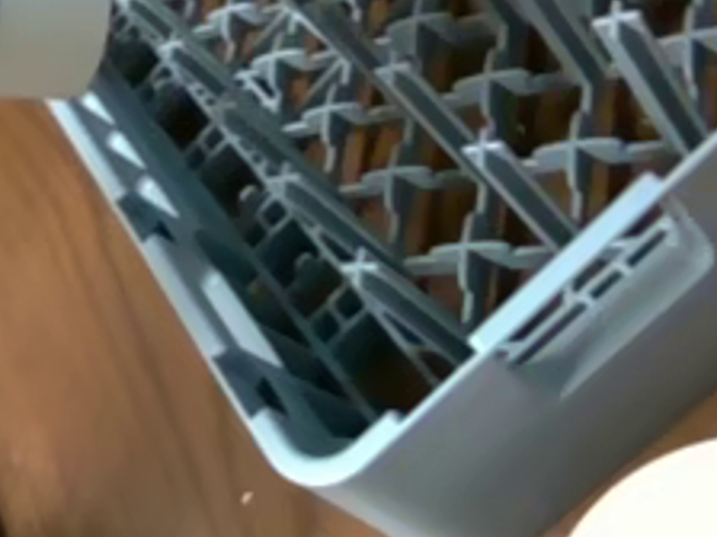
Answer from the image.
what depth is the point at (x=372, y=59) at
19 in

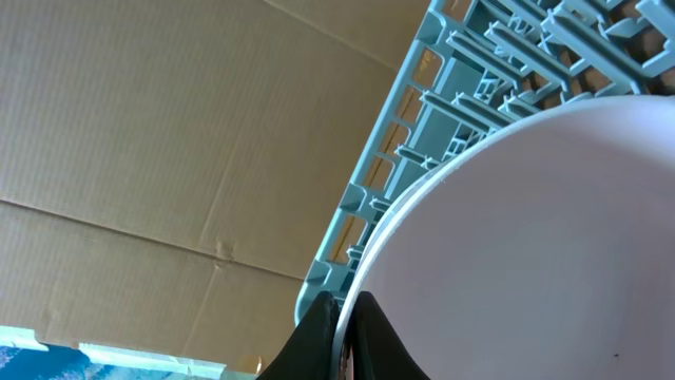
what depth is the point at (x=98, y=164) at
18 in

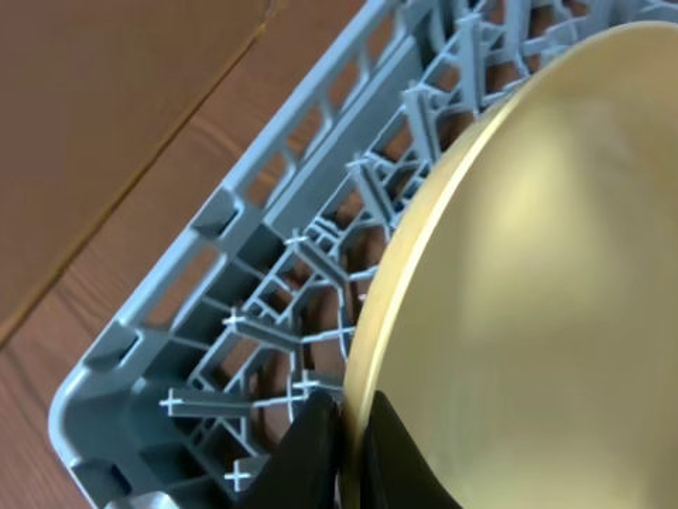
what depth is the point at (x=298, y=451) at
3 in

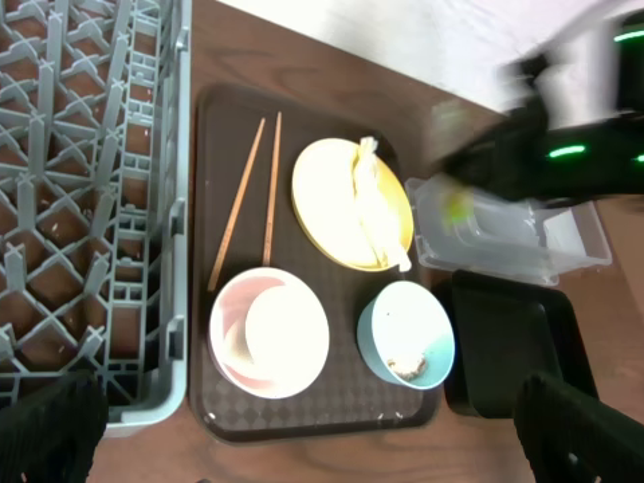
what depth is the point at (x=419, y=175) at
27 in

